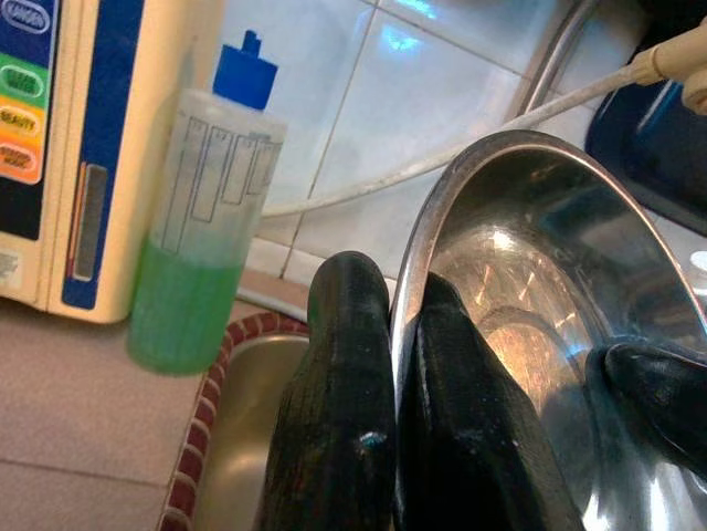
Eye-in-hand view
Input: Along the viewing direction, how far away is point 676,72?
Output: 258mm
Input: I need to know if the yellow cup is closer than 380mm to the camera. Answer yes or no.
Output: This photo doesn't show any yellow cup.
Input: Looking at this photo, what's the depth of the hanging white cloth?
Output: The camera can't see the hanging white cloth from here.
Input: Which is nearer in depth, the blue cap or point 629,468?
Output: point 629,468
